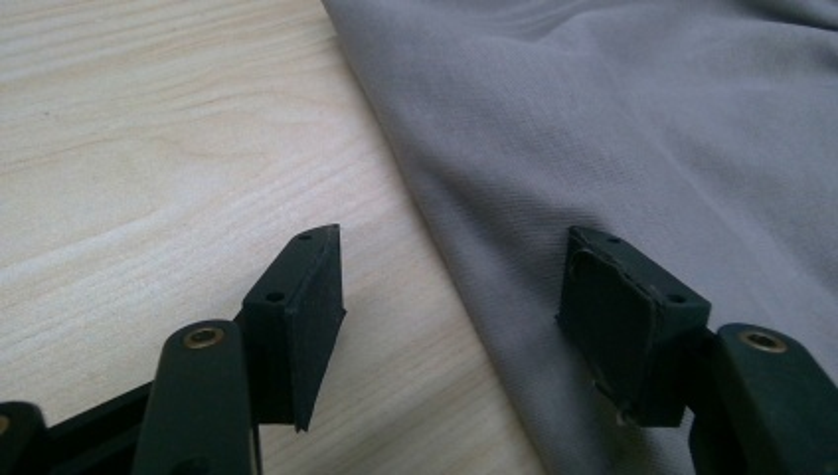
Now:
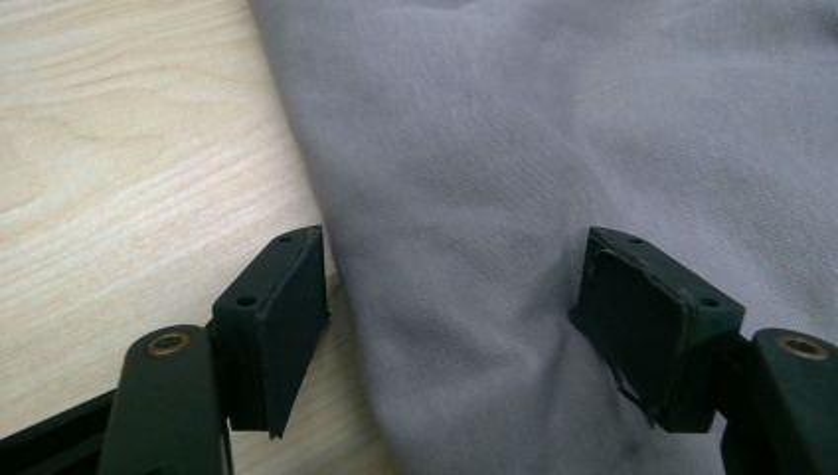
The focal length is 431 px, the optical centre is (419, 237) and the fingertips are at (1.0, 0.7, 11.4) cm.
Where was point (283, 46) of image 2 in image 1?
[392, 70]
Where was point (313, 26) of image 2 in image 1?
[421, 52]
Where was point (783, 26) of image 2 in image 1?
[786, 58]
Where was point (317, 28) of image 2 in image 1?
[426, 54]
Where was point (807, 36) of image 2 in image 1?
[806, 66]
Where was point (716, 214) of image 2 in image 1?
[758, 214]
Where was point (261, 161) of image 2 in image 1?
[357, 174]
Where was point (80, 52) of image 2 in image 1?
[182, 79]
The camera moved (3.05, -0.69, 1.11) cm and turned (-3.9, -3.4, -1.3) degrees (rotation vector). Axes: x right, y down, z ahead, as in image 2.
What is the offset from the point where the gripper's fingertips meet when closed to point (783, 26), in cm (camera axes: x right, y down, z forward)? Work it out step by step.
In image 1: (786, 58)
Lens distortion: small
With the camera's turn undone = (786, 58) rotated by (3.9, 3.4, 1.3) degrees = (850, 21)
Shift in x = 850 - 783 = 67 px
Pixels from centre = 850 - 419 = 431 px
Depth = (focal length * move right - pixels from centre * move ahead) / shift = (431 * 3.05 - 431 * 1.11) / 67 = (1314.55 - 478.41) / 67 = 836.14 / 67 = 12.5 cm
Right of the camera = (x - centre x) * depth / focal length = (783 - 419) * 12.5 / 431 = 10.6 cm
Down from the camera = (y - centre y) * depth / focal length = (26 - 237) * 12.5 / 431 = -6.1 cm
From the fingertips = (right, down, depth) - fingertips = (10.6, -6.1, 12.5) - (1.0, 0.7, 11.4) = (9.6, -6.8, 1.1) cm
Between the fingers? no
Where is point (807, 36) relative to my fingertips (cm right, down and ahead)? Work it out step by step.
In image 1: (806, 66)
Lens distortion: small
With the camera's turn undone = (806, 66) rotated by (3.9, 3.4, 1.3) degrees = (873, 30)
Shift in x = 873 - 807 = 66 px
Pixels from centre = 873 - 419 = 454 px
Depth = (focal length * move right - pixels from centre * move ahead) / shift = (431 * 3.05 - 454 * 1.11) / 66 = (1314.55 - 503.94) / 66 = 810.61 / 66 = 12.3 cm
Right of the camera = (x - centre x) * depth / focal length = (807 - 419) * 12.3 / 431 = 11.1 cm
Down from the camera = (y - centre y) * depth / focal length = (36 - 237) * 12.3 / 431 = -5.7 cm
From the fingertips = (right, down, depth) - fingertips = (11.1, -5.7, 12.3) - (1.0, 0.7, 11.4) = (10.1, -6.4, 0.9) cm
Between the fingers? no
